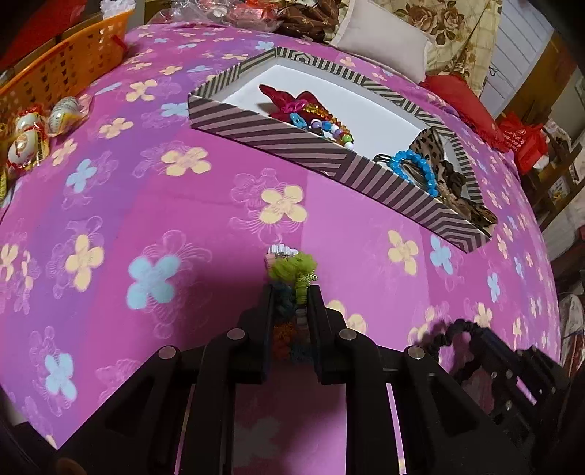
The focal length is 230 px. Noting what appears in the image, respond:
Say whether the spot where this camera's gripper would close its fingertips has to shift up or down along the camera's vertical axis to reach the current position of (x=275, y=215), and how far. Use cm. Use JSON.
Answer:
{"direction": "up", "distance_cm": 5.2}

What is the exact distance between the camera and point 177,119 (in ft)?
0.615

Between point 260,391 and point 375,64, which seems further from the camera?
point 375,64

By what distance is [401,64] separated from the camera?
0.584m

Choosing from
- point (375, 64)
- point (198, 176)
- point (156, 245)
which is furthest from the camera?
point (375, 64)

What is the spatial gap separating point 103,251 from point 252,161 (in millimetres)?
138

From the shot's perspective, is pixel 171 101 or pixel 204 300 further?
pixel 171 101

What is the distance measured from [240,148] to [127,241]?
0.121m

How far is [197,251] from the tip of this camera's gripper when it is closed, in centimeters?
6.4

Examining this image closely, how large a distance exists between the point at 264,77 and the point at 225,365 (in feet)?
1.090

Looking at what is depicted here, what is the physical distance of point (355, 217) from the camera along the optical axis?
0.580 feet

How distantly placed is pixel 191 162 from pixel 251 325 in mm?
144

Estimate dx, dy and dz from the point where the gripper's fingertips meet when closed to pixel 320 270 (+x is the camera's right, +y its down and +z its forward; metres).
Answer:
(0.021, -0.014, 0.018)

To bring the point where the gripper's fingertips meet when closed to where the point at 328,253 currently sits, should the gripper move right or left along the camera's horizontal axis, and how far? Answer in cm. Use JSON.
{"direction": "right", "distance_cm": 2.8}

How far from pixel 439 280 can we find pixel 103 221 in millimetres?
284

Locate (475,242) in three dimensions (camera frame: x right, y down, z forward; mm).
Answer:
(194, 3, 175)

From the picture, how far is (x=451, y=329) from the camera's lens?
126 mm

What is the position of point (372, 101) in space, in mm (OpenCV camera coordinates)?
(132, -220, 295)

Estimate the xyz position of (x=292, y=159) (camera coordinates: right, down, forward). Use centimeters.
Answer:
(0.3, -6.8, 18.5)

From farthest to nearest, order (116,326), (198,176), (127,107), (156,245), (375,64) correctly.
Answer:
(375,64)
(127,107)
(198,176)
(156,245)
(116,326)

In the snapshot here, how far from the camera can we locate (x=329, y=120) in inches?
8.57

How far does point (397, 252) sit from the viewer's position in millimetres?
172

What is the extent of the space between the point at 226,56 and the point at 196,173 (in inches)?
12.04

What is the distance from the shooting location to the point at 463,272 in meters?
0.184

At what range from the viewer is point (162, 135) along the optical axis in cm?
17.3

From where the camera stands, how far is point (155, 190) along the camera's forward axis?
0.147 meters

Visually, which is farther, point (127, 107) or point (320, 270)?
point (127, 107)
